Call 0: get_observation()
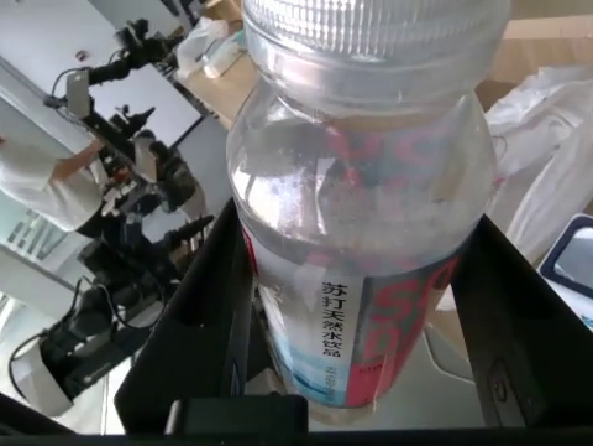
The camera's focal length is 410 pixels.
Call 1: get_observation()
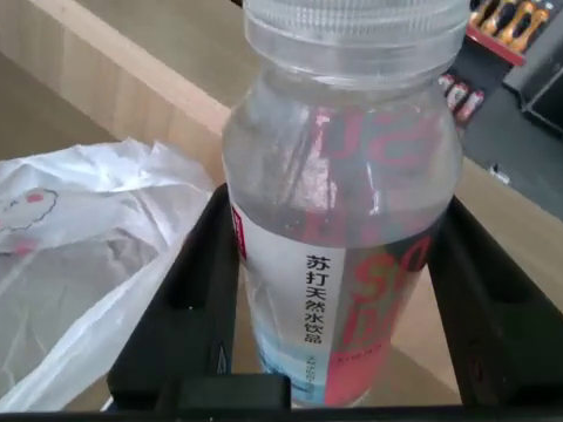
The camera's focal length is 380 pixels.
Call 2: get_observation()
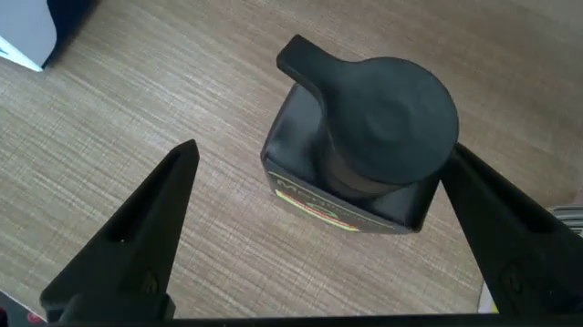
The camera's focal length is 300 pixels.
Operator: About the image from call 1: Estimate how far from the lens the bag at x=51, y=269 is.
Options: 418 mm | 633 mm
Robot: 418 mm
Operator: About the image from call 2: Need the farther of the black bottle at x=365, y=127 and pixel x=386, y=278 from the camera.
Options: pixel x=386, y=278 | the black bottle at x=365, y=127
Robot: pixel x=386, y=278
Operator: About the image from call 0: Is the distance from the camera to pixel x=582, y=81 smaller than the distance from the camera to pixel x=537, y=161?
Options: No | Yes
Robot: Yes
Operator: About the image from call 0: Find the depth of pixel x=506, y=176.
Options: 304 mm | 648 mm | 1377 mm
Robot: 648 mm
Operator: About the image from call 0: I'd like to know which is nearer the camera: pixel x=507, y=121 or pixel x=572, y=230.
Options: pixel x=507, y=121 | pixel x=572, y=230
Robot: pixel x=572, y=230
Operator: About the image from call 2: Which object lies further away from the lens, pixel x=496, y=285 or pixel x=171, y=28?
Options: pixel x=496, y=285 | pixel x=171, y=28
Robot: pixel x=171, y=28
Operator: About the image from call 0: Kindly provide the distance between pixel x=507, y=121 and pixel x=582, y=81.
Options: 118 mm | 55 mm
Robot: 118 mm
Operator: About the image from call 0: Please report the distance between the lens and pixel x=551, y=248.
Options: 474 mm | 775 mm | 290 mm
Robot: 474 mm
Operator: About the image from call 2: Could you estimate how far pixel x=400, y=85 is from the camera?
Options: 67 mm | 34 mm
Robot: 67 mm
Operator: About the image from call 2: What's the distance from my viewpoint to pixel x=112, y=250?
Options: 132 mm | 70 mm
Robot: 70 mm
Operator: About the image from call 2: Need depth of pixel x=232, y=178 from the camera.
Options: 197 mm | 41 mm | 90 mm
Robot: 197 mm
